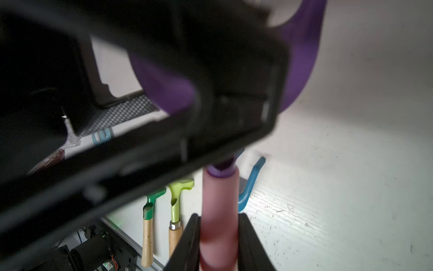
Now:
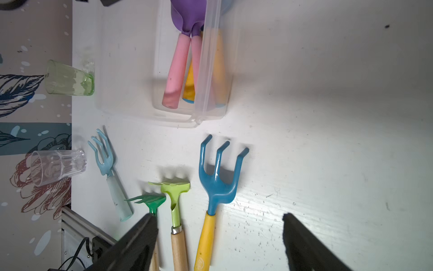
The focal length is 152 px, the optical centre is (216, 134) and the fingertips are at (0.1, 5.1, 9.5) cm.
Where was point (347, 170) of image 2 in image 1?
[375, 203]
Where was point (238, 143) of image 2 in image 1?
[253, 151]
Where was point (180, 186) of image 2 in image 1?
[183, 182]
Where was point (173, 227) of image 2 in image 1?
[172, 223]
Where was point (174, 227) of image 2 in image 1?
[173, 222]
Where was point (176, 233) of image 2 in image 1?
[175, 229]
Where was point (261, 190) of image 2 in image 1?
[272, 204]
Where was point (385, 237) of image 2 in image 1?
out of view
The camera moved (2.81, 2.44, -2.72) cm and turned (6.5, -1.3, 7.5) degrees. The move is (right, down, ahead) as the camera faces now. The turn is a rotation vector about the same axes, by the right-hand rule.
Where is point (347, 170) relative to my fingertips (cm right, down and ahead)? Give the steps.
Match in image 1: (375, 203)
Lens distortion: small
Corrected for the turn = (375, 203) rotated by (-6.5, 1.3, -7.5) degrees = (401, 203)
Disparity in x = 401 − 347 = 54 px
Pixels from centre = 401 − 216 = 185 px
Depth = (focal length × move right − pixels from centre × move ahead) ÷ disparity = (152 × 2.81 − 185 × (-2.72)) ÷ 54 = (427.12 − (-503.2)) ÷ 54 = 930.32 ÷ 54 = 17.2 cm
Right of the camera ≈ 15.0 cm
Down from the camera ≈ 3.8 cm
Offset = (right, down, depth) − fingertips = (15.0, 3.8, 17.2) − (0.1, 5.1, 9.5) = (14.9, -1.3, 7.7) cm
Between the fingers? no
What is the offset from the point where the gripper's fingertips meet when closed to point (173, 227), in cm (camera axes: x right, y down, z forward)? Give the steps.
Match in image 1: (172, 223)
Lens distortion: small
Corrected for the turn = (172, 223) rotated by (-6.5, 1.3, -7.5) degrees = (186, 253)
Disparity in y = 253 − 227 = 26 px
Pixels from centre = 253 − 134 = 119 px
Depth = (focal length × move down − pixels from centre × move ahead) ÷ disparity = (152 × 2.44 − 119 × (-2.72)) ÷ 26 = (370.88 − (-323.68)) ÷ 26 = 694.56 ÷ 26 = 26.7 cm
Right of the camera ≈ -7.4 cm
Down from the camera ≈ 15.3 cm
Offset = (right, down, depth) − fingertips = (-7.4, 15.3, 26.7) − (0.1, 5.1, 9.5) = (-7.5, 10.2, 17.2) cm
Between the fingers? no
